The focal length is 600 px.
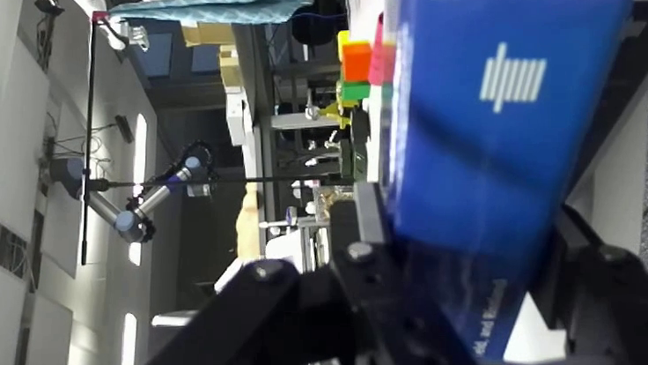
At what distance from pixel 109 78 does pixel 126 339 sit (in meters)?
2.071

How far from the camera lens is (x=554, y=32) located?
0.095 m

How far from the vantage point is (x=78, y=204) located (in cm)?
444.1

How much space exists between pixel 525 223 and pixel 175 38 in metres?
5.709

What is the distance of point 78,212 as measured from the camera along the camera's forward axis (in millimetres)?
4447

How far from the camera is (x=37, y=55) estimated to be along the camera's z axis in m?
4.061

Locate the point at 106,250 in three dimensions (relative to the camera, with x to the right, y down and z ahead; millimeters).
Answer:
(-1662, 516, 4661)

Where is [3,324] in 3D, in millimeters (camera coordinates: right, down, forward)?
(-1763, 777, 3387)

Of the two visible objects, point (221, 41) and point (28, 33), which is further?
point (28, 33)

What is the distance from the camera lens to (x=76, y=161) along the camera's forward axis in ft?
13.254

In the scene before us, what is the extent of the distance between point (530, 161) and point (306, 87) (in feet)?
18.754

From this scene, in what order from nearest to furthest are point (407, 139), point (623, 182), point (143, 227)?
1. point (407, 139)
2. point (623, 182)
3. point (143, 227)

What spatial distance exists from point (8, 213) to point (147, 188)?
0.803 meters

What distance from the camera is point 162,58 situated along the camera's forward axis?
5516 millimetres

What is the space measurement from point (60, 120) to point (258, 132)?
1692 millimetres

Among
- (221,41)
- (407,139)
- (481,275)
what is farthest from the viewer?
(221,41)

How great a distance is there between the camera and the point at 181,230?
5061 millimetres

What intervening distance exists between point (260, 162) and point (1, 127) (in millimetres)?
1497

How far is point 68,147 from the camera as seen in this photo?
435.6cm

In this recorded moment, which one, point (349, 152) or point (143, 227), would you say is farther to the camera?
point (143, 227)

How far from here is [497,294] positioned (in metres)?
0.141

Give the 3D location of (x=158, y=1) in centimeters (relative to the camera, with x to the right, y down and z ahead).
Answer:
(-56.8, -62.4, 204.9)

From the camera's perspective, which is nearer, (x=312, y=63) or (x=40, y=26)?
(x=40, y=26)
